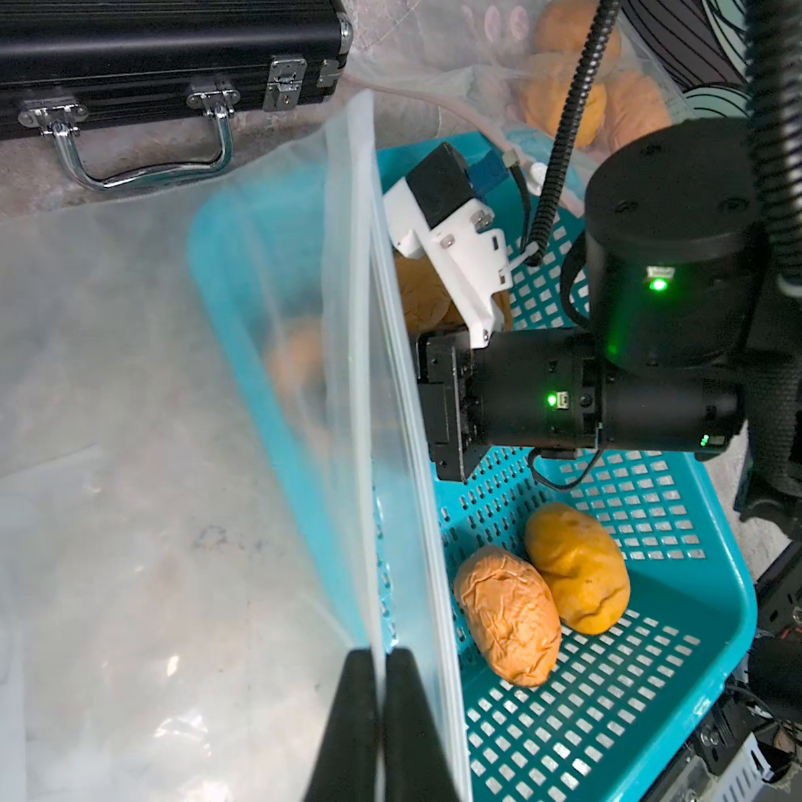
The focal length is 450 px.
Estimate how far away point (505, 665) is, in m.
0.29
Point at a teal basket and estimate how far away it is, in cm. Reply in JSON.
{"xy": [585, 736], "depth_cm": 26.6}
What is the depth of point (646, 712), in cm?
26.8
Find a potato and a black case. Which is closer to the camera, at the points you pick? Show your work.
Potato: at (500, 589), depth ≈ 29.9 cm
Black case: at (121, 54), depth ≈ 25.6 cm
Compare the depths: 25.6 < 29.9
Closer to the camera: black case
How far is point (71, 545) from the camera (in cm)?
25.6
